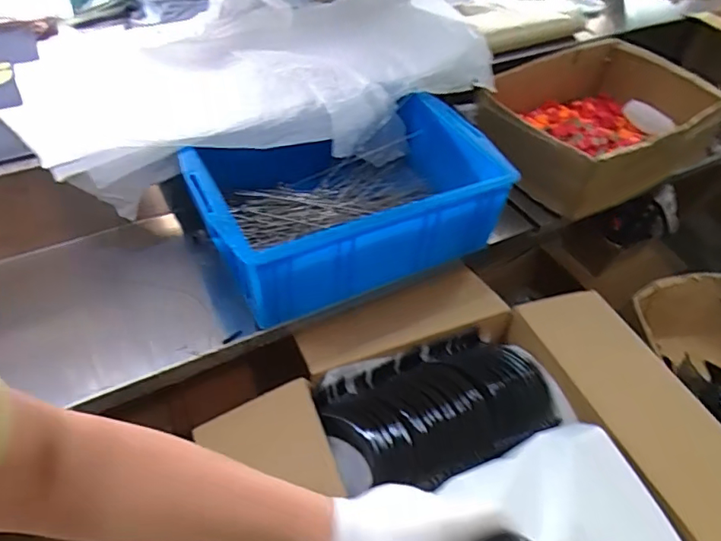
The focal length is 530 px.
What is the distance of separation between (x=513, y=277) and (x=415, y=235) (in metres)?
0.662

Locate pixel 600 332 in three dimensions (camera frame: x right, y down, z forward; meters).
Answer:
(0.381, 0.098, 0.846)

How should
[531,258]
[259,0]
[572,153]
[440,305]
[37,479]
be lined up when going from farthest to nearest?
[531,258], [259,0], [572,153], [440,305], [37,479]

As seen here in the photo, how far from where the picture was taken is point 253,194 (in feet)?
2.770

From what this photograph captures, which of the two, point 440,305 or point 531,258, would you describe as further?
point 531,258

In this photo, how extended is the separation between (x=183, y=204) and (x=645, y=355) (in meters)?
0.760

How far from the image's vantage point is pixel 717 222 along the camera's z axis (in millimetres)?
1844

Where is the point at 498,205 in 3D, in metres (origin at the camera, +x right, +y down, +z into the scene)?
(0.205, -0.096, 0.791)

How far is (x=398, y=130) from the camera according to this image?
0.911m

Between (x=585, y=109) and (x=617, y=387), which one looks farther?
(x=585, y=109)

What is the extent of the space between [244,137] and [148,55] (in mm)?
327

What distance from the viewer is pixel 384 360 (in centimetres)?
74.4

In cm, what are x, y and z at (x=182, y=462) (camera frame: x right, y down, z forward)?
(-12.3, 13.2, 36.6)

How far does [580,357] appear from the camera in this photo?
866mm

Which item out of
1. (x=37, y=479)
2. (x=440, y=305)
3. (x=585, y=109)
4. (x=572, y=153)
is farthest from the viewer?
(x=585, y=109)

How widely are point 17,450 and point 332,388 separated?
1.401ft

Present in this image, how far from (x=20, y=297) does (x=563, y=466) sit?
0.828m

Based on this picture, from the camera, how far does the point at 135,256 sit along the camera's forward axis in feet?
2.745

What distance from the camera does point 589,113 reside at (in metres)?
1.141

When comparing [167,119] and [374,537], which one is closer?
[374,537]

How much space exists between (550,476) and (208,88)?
2.632 feet

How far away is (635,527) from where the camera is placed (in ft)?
1.915

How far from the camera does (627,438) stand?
2.769 feet
